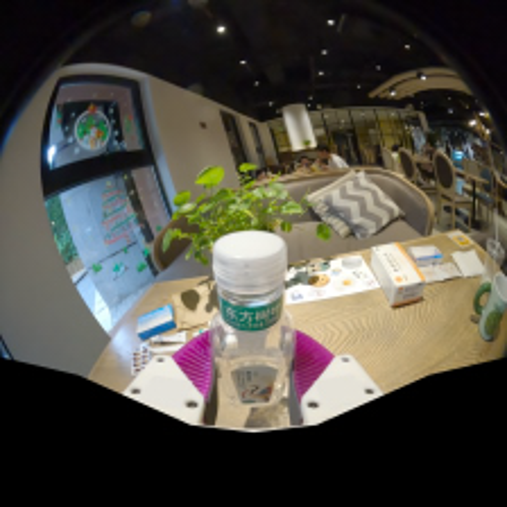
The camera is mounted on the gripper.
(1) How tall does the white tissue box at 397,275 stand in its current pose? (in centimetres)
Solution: 5.2
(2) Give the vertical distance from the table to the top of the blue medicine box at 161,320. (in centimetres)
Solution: 3.3
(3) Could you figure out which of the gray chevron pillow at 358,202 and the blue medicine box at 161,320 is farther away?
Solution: gray chevron pillow
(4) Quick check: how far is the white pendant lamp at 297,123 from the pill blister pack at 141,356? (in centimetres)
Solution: 526.6
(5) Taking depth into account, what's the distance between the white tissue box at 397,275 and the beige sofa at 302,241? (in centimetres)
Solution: 84.1
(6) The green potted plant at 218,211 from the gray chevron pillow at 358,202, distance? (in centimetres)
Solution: 94.3
